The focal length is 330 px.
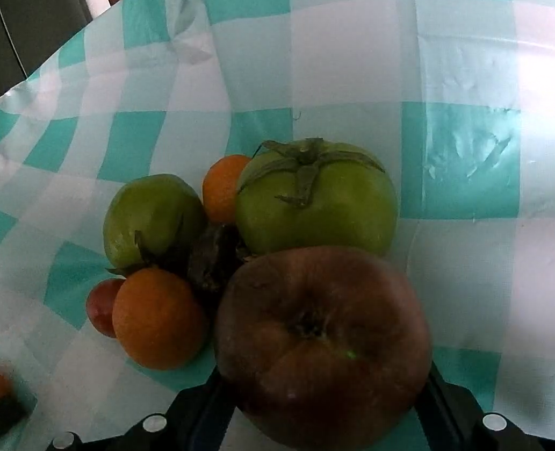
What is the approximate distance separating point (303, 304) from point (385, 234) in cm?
5.5

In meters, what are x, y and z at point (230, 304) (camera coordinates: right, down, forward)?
(-0.013, 0.021, 0.088)

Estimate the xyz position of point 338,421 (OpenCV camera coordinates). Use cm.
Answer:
(1.4, 4.8, 7.0)

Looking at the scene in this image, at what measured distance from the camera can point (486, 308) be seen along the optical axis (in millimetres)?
104

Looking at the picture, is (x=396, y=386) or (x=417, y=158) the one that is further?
(x=417, y=158)

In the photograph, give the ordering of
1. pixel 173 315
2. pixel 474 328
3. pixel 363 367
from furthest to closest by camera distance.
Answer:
pixel 173 315 → pixel 474 328 → pixel 363 367

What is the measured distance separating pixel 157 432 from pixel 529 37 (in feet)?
0.663

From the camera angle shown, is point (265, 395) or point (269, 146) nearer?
point (265, 395)

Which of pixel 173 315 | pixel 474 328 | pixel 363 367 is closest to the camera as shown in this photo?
pixel 363 367

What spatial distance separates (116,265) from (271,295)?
99 mm

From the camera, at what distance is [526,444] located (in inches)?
1.84

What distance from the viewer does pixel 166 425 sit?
69mm

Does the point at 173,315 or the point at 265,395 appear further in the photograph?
the point at 173,315

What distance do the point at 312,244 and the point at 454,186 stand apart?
3.02 inches

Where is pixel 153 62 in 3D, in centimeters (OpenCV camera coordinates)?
(-9.6, -12.6, 21.8)

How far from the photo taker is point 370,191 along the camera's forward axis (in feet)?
0.380

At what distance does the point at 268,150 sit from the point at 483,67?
0.342 feet

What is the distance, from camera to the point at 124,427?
0.124m

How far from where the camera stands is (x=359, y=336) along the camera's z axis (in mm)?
74

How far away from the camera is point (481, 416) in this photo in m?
0.063

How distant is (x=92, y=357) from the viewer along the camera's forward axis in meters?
0.161

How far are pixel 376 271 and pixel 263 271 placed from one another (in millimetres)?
31

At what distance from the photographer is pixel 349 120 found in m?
0.156
